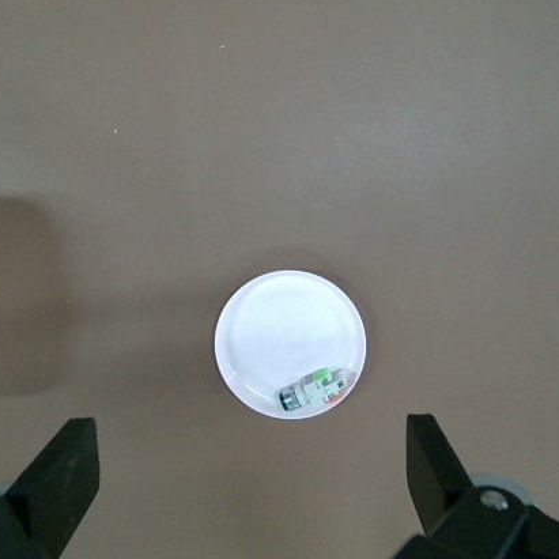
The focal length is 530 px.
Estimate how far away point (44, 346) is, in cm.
67.4
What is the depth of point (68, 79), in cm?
65.1
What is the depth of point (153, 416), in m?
0.672
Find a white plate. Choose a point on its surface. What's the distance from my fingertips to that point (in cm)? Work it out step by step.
Where the fingertips would meet: pixel (252, 426), depth: about 16.4 cm
White plate: pixel (271, 335), depth: about 65.1 cm
Forward = object depth - fingertip depth = 65.1 - 16.4 = 48.7 cm
Right of the fingertips: about -0.9 cm
Down from the fingertips: about 6.4 cm
Straight-line distance = sqrt(forward^2 + right^2 + down^2) = sqrt(48.7^2 + (-0.9)^2 + 6.4^2) = 49.1 cm
